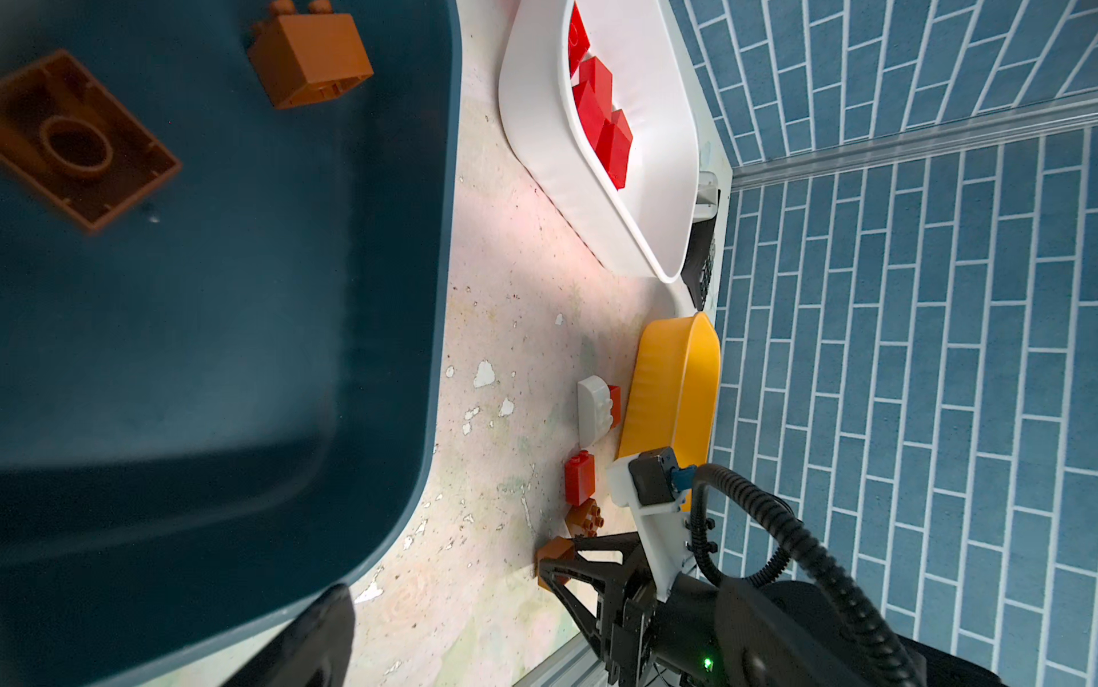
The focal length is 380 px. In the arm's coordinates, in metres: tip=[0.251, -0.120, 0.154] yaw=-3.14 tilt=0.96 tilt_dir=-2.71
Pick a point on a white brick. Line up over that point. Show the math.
White brick: pixel (596, 410)
Spot straight below the gripper: (288, 470)
Error right in the picture ≈ 0.260 m
Error up in the picture ≈ -0.014 m (as if seen from straight overhead; perspective puts the point's pixel above the landing spot)
Picture right, in the arm's axes = (cos(yaw), sin(yaw)) = (cos(-3.14), sin(-3.14)) = (-1.000, -0.002)
Picture up, in the arm's axes = (-sin(yaw), cos(yaw)) = (0.002, -1.000)
Move = error right × picture right + error up × picture up = 0.260 × (-1.000, -0.002) + (-0.014) × (0.002, -1.000) = (-0.260, 0.013) m
New position = tip + move = (0.251, -0.120) + (-0.260, 0.013) = (-0.009, -0.107) m
Length of the move = √((-0.260)² + 0.013²) = 0.260 m
Already lined up (within 0.02 m)? 0.260 ≥ 0.02, so no
